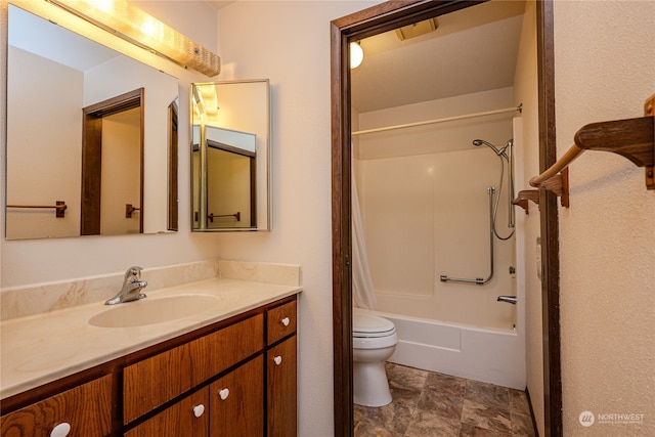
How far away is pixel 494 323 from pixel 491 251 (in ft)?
2.12

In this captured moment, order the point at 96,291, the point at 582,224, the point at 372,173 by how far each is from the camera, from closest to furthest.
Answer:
the point at 582,224 → the point at 96,291 → the point at 372,173

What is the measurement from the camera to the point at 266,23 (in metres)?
1.58

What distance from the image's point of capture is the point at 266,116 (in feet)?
5.01

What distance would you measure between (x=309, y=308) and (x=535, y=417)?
1391 millimetres

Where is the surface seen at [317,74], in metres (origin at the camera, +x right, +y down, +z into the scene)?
(-0.05, -0.70, 1.44)

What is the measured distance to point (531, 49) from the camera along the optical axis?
1.53m

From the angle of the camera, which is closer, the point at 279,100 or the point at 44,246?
the point at 44,246

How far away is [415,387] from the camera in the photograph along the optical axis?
204 cm

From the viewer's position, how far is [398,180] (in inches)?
121

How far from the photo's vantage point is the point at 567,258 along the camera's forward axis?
85cm

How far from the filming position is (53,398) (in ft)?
2.10

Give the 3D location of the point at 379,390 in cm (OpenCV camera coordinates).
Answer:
(33, 109, 187)

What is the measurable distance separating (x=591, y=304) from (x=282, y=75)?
1.52m

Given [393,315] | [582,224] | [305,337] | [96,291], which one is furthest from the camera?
[393,315]

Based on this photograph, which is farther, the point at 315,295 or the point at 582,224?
the point at 315,295

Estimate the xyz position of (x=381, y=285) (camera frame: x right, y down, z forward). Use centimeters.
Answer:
(57, 71, 314)

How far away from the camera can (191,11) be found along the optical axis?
63.1 inches

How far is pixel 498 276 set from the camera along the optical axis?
2.62 meters

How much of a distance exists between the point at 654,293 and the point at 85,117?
1718 millimetres

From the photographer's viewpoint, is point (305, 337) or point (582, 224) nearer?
point (582, 224)

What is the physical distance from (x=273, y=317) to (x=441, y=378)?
156 cm

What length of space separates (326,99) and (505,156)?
6.22ft
